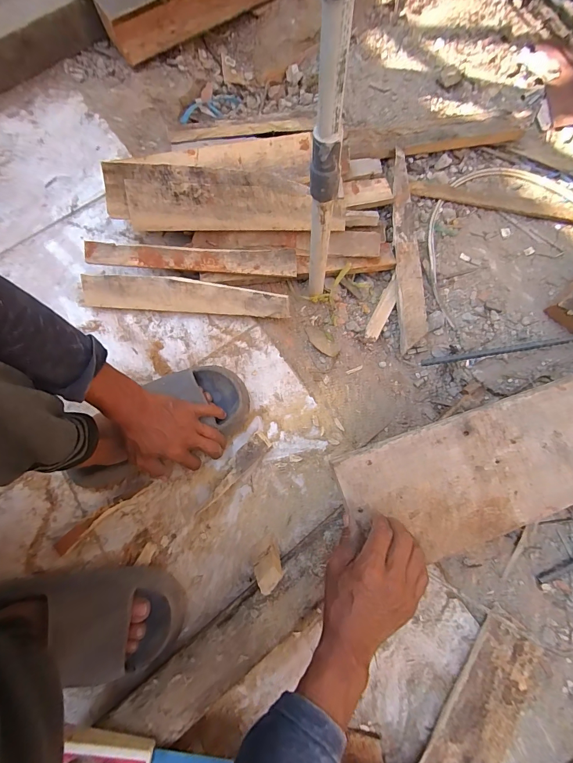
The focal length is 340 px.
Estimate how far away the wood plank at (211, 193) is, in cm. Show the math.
Edge pixels: (121, 194), (311, 202)
Real span ~ 31.1 cm
Span in the image = sqrt((311 - 121)**2 + (202 - 194)**2) = 190 px
Depth = focal length * real span / span in the image = 340 * 31.1 / 190 = 55.7 cm
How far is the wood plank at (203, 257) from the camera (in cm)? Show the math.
Edge pixels: (84, 255), (297, 264)
Real span ~ 35.3 cm
Span in the image = sqrt((297 - 84)**2 + (264 - 255)**2) = 213 px
Depth = focal length * real span / span in the image = 340 * 35.3 / 213 = 56.3 cm
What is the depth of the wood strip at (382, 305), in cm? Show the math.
Edge pixels: (395, 275), (365, 340)
Real span ~ 13.1 cm
Span in the image = sqrt((395 - 365)**2 + (340 - 275)**2) = 72 px
Depth = focal length * real span / span in the image = 340 * 13.1 / 72 = 61.9 cm
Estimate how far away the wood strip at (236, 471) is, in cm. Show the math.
Edge pixels: (267, 437), (197, 512)
Real span ~ 15.3 cm
Span in the image = sqrt((267 - 197)**2 + (512 - 437)**2) = 103 px
Depth = focal length * real span / span in the image = 340 * 15.3 / 103 = 50.5 cm
